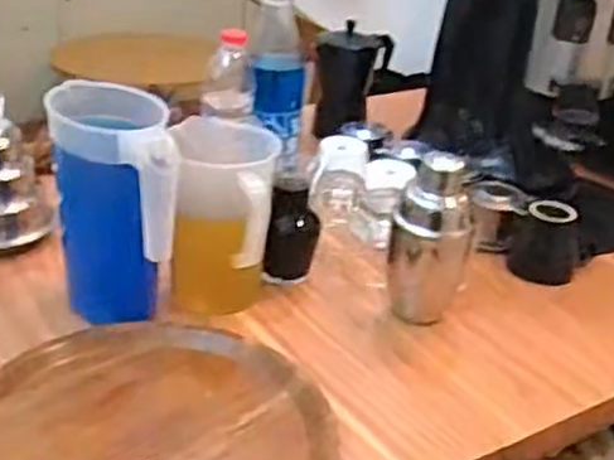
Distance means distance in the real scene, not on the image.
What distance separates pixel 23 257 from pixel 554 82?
0.670m

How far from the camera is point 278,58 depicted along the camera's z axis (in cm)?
106.1

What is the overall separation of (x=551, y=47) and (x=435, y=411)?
54.3 centimetres

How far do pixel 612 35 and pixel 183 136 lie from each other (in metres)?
0.553

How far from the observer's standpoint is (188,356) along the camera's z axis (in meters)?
0.750

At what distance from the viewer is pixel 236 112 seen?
98.5 cm

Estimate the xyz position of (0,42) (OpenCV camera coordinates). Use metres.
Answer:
(-0.917, -0.562, 2.493)

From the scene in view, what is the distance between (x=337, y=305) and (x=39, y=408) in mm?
324

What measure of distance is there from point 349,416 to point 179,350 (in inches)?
6.53

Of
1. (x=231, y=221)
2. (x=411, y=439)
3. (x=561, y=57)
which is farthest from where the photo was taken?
(x=561, y=57)

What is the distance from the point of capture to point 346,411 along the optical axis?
0.715 metres

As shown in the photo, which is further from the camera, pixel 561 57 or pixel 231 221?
pixel 561 57

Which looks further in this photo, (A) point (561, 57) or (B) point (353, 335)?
(A) point (561, 57)

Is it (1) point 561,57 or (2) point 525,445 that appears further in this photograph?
(1) point 561,57

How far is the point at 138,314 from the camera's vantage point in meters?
0.812

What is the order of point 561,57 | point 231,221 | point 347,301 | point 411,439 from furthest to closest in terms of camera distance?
point 561,57, point 347,301, point 231,221, point 411,439

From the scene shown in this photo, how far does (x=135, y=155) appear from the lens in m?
0.692

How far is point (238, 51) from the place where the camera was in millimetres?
966

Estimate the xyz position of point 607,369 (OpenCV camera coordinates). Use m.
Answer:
(0.295, 0.138, 0.829)

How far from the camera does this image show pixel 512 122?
1.172 meters

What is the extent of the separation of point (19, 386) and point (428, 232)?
1.309 feet

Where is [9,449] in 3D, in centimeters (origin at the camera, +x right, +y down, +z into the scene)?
(-22.6, 16.7, 63.0)

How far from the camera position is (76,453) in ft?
2.098
